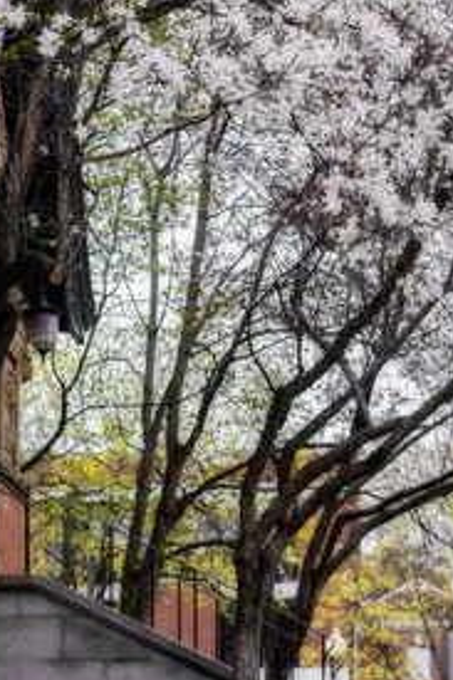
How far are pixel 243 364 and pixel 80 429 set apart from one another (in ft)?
16.7

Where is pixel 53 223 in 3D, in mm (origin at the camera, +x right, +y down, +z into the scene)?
(-1453, -975, 16982)

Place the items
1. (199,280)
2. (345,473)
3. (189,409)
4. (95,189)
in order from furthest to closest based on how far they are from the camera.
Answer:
(189,409), (199,280), (345,473), (95,189)

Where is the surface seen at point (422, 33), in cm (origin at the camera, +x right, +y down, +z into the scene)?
(173, -272, 1807)

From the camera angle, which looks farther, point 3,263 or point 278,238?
point 278,238

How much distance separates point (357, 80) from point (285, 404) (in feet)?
11.5

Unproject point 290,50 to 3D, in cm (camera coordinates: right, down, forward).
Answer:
(48, -217, 1524)

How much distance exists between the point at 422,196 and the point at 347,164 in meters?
0.95

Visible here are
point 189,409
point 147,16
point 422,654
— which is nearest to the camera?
point 147,16

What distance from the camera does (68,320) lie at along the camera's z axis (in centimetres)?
2694

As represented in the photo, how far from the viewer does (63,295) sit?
2356 centimetres

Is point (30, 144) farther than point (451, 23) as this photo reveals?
No

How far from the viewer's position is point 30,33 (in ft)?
53.0

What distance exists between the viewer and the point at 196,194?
85.0 feet

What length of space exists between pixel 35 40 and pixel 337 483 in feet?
24.3

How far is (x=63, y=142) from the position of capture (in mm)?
16059

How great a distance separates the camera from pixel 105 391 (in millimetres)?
34267

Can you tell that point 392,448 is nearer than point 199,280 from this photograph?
Yes

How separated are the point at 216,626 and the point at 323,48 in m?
36.6

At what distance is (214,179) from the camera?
84.2 feet

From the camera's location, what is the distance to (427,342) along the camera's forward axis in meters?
25.5

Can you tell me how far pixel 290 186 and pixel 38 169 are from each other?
3.67 metres

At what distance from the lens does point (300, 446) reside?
23299mm
